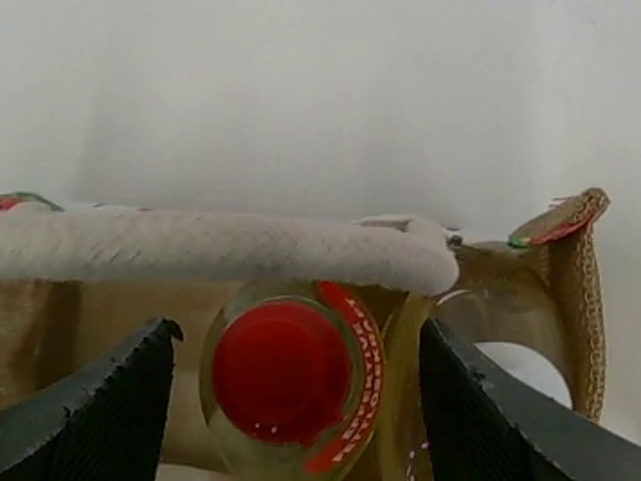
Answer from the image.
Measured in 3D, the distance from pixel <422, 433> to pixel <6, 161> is 11 in.
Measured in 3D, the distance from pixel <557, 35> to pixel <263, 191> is 7 in.
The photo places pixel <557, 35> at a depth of 15 in.
